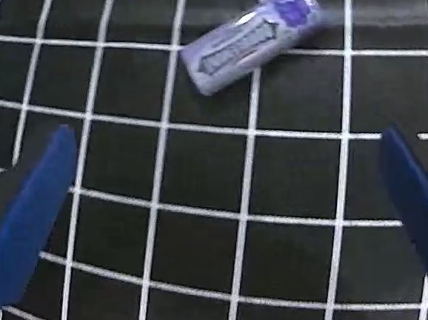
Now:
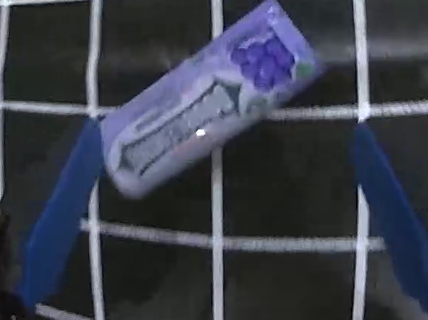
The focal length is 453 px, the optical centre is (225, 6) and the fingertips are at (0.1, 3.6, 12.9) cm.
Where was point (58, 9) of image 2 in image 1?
out of view
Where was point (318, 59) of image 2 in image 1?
[323, 13]
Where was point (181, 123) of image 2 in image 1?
[241, 44]
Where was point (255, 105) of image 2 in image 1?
[285, 34]
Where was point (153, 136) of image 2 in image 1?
[222, 51]
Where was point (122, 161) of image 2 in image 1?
[200, 66]
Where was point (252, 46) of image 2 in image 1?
[286, 3]
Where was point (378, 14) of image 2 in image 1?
out of view
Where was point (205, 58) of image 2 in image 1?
[256, 9]
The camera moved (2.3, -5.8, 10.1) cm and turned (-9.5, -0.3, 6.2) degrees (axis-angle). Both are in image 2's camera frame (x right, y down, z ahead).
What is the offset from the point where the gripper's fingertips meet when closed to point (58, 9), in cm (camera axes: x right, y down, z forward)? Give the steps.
Same point in image 1: out of view, so can't triangulate
Depth ≈ 18.3 cm
Right of the camera ≈ -7.1 cm
Down from the camera ≈ 0.1 cm
From the fingertips = (right, down, depth) - fingertips = (-7.1, 0.1, 18.3) - (0.1, 3.6, 12.9) = (-7.2, -3.5, 5.4) cm
Between the fingers? no
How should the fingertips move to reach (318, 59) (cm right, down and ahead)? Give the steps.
Same point in image 1: (323, 13)
Lens distortion: small
With the camera's turn undone = (323, 13) rotated by (9.5, 0.3, -6.2) degrees = (323, -74)
Disparity in y = -74 - 59 = -133 px
Pixels from centre = -74 - 6 = -80 px
Depth = (focal length * move down - pixels from centre * move ahead) / disparity = (453 * (-5.8) - (-80) * 10.1) / (-133) = (-2627.4 - (-808)) / (-133) = -1819.4 / (-133) = 13.7 cm
Right of the camera = (x - centre x) * depth / focal length = (318 - 225) * 13.7 / 453 = 2.8 cm
Down from the camera = (y - centre y) * depth / focal length = (59 - 6) * 13.7 / 453 = 1.6 cm
From the fingertips = (right, down, depth) - fingertips = (2.8, 1.6, 13.7) - (0.1, 3.6, 12.9) = (2.7, -2.0, 0.8) cm
Between the fingers? maybe
